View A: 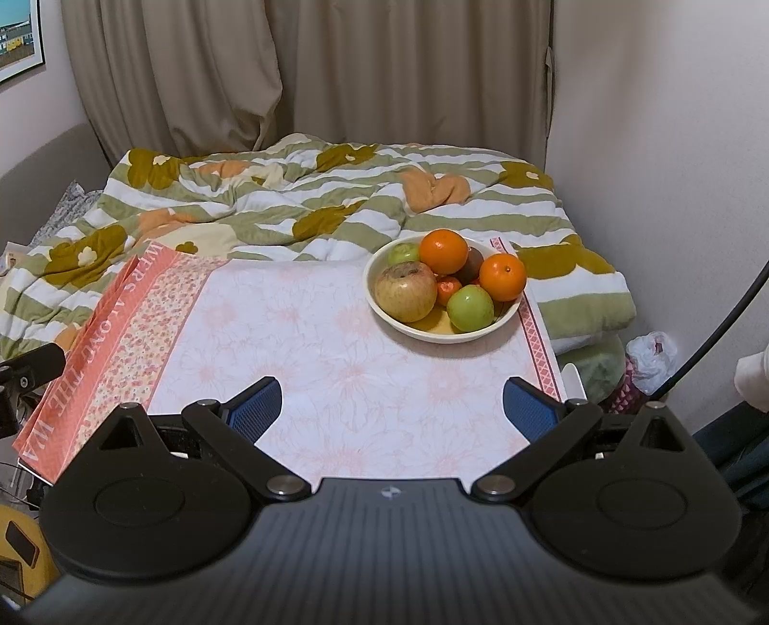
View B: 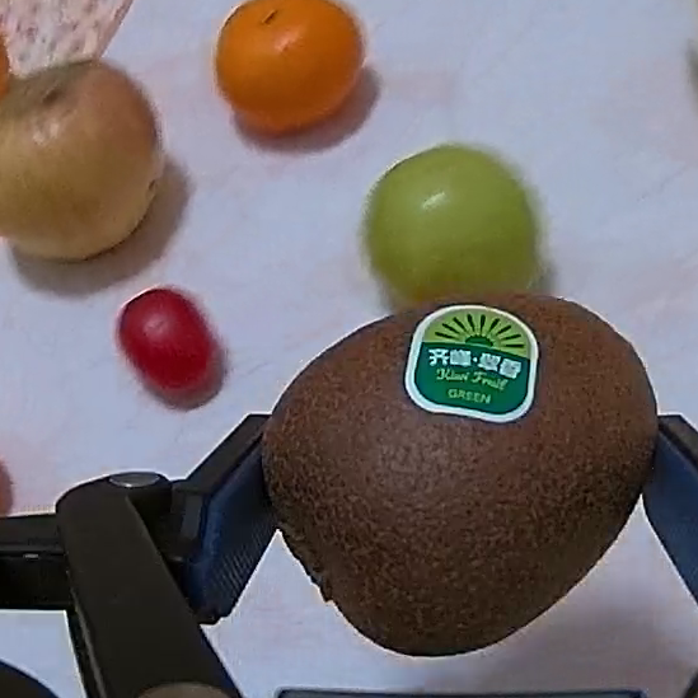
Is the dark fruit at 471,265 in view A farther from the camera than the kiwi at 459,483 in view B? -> yes
